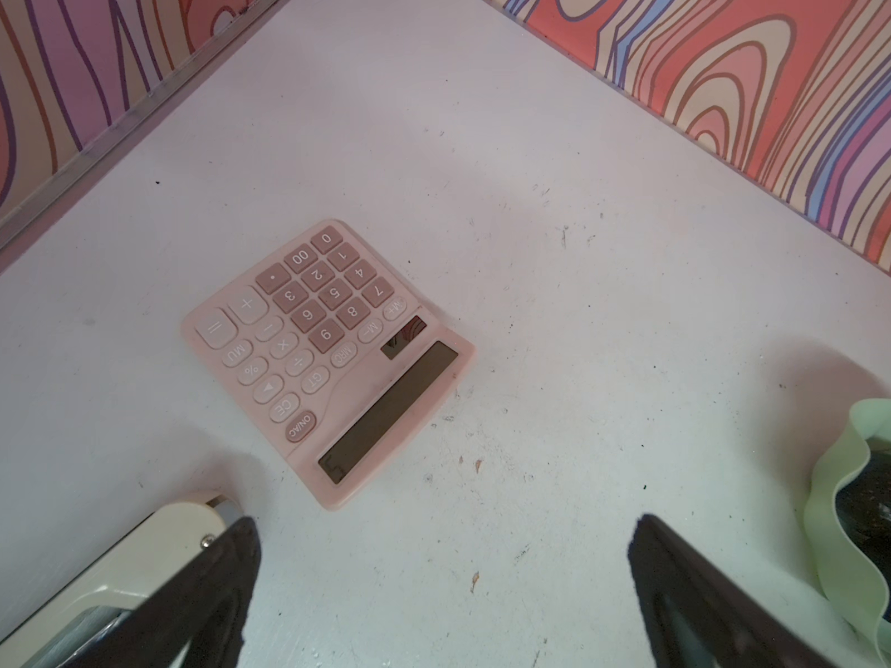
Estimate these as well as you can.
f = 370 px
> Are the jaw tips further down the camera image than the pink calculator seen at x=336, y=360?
Yes
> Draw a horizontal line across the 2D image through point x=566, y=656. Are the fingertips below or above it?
Above
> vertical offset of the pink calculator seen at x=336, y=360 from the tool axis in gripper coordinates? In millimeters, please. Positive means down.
30
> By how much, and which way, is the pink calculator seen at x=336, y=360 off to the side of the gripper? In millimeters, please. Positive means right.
-61
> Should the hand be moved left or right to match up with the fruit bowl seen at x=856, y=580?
right
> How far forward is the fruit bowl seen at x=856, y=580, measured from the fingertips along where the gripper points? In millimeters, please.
83
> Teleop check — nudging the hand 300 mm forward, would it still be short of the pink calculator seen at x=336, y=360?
No
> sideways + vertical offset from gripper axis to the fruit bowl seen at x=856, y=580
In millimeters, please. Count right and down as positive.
(270, 158)
